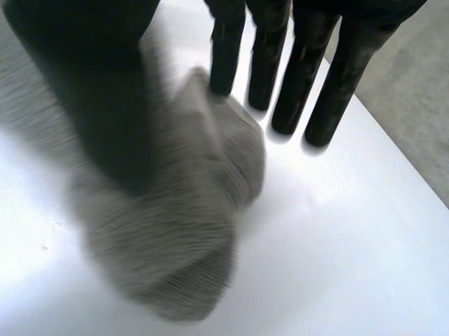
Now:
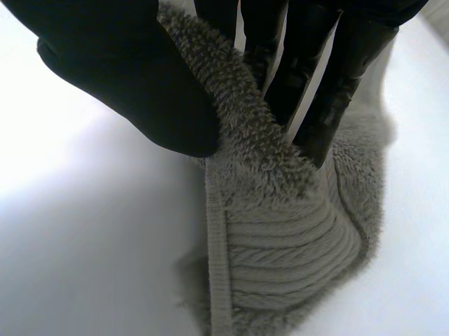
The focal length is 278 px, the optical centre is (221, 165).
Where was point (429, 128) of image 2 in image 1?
[350, 198]
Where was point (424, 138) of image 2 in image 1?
[344, 210]
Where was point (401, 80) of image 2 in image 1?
[328, 155]
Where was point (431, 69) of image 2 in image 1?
[356, 138]
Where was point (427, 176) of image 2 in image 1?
[344, 247]
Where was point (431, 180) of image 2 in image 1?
[347, 250]
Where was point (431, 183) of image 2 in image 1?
[348, 252]
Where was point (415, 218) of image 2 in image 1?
[331, 289]
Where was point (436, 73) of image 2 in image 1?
[361, 141]
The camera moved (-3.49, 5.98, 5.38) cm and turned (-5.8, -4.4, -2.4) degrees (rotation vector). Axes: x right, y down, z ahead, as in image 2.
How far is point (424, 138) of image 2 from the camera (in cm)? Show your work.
Same point in image 1: (344, 210)
Lens distortion: small
With the camera's turn undone = (344, 210) rotated by (5.8, 4.4, 2.4) degrees = (367, 188)
Shift in x = 367 - 424 = -57 px
Pixels from centre = 367 - 221 = 146 px
Depth = (focal length * move right - pixels from centre * move ahead) / shift = (278 * (-3.49) - 146 * 5.38) / (-57) = (-970.22 - 785.48) / (-57) = -1755.7 / (-57) = 30.8 cm
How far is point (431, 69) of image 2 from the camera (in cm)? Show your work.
Same point in image 1: (356, 138)
Lens distortion: small
With the camera's turn undone = (356, 138) rotated by (5.8, 4.4, 2.4) degrees = (387, 114)
Shift in y = 114 - 69 = 45 px
Pixels from centre = 114 - 165 = -51 px
Depth = (focal length * move down - pixels from centre * move ahead) / shift = (278 * 5.98 - (-51) * 5.38) / 45 = (1662.44 - (-274.38)) / 45 = 1936.82 / 45 = 43.0 cm
